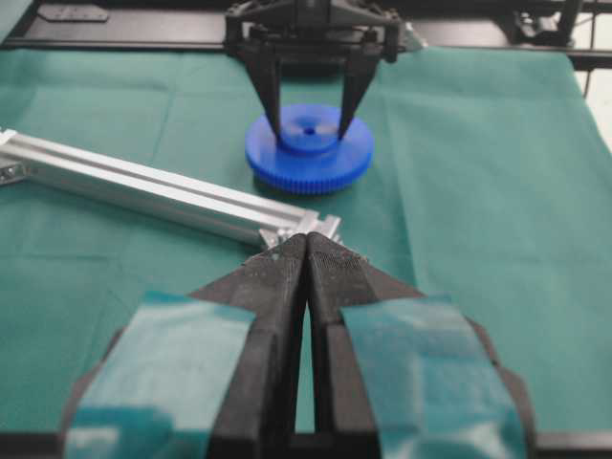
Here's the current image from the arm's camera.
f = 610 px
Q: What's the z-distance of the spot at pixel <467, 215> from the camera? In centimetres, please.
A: 48.1 centimetres
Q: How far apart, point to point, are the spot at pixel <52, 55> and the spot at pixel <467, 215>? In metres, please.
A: 0.461 metres
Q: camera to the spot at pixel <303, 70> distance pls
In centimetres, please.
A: 63.4 centimetres
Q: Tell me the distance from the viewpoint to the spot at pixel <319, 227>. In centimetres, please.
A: 42.9 centimetres
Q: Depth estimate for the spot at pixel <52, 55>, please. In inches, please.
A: 25.4 inches
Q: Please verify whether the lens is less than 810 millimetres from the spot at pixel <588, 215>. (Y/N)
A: Y
